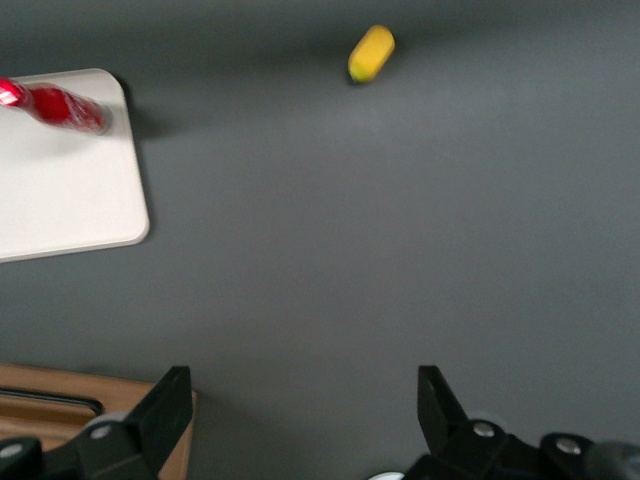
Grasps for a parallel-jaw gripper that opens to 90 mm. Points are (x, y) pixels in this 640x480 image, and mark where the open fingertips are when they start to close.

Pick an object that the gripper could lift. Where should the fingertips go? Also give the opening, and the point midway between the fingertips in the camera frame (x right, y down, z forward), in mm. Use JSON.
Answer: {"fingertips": [[353, 43], [386, 69]], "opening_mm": 65, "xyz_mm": [70, -283, 590]}

